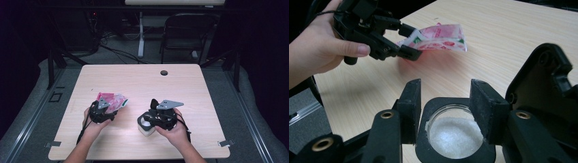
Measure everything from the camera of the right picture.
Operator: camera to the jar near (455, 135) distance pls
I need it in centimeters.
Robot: The camera is 16.5 centimeters from the jar near (455, 135).
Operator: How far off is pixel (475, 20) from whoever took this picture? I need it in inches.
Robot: Approximately 16.8 inches.
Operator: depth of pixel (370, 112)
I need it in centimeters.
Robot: Maybe 27.8 centimeters.
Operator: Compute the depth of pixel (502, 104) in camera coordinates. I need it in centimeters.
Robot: Close to 7.1 centimeters.
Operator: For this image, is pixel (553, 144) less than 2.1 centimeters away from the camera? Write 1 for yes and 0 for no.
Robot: 0
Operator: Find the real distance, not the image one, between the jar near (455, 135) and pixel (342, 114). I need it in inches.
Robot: The distance is about 9.2 inches.
